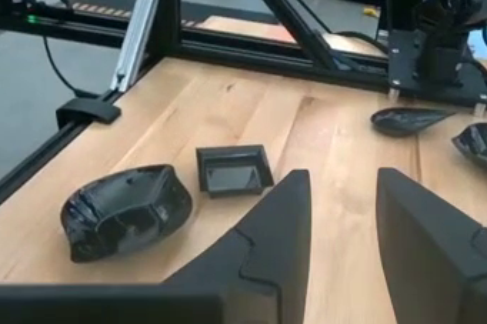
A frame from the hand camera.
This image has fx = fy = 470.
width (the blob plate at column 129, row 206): 0.09 meters.
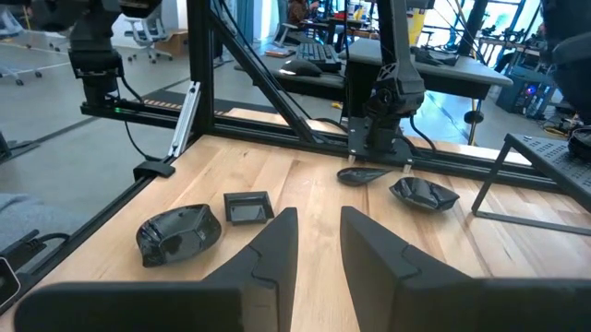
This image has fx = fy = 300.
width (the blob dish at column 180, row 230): 0.09 meters.
